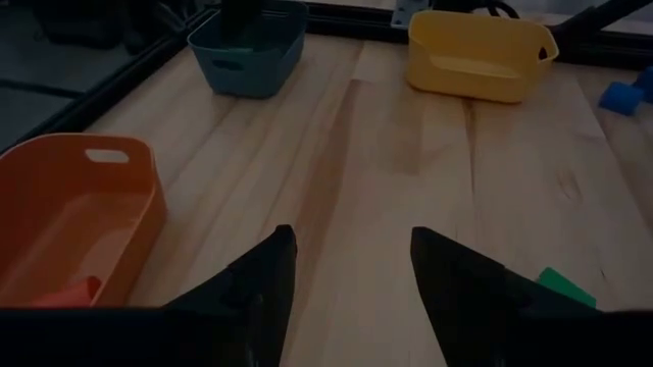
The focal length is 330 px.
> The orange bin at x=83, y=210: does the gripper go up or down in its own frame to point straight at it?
down
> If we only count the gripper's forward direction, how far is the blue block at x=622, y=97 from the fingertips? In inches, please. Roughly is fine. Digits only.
11
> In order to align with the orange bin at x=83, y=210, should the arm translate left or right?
left
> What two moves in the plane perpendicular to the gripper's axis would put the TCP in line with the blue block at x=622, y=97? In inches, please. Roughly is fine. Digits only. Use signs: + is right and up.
12, 1
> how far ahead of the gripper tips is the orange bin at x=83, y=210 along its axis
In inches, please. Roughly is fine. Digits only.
5
